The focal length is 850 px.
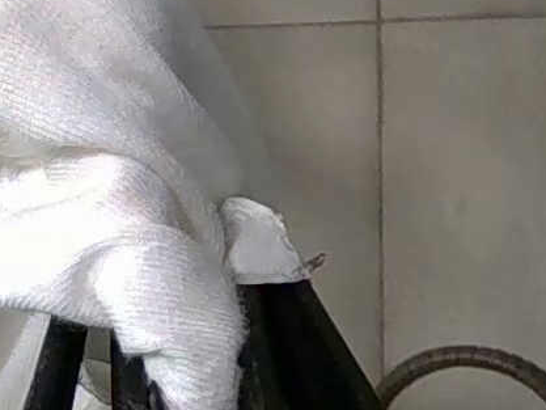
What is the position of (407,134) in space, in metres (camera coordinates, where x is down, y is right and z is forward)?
(-0.077, 0.142, 0.991)

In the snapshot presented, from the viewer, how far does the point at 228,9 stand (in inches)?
43.56

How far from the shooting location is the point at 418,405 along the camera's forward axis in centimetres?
84.0

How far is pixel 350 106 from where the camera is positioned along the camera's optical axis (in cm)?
101.4

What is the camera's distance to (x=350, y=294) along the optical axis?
35.59 inches

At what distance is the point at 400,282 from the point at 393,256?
31 millimetres

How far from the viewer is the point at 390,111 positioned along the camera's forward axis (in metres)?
1.007

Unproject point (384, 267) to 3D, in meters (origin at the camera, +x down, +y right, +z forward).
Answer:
(0.066, 0.110, 0.915)

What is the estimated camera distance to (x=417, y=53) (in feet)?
3.416

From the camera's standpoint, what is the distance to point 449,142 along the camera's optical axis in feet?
3.219

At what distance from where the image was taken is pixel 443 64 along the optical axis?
3.378 ft

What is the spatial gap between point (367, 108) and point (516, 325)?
0.971 feet

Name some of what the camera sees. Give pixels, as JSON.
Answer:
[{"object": "laundry basket", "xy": [504, 371]}, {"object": "garment", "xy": [51, 163]}]
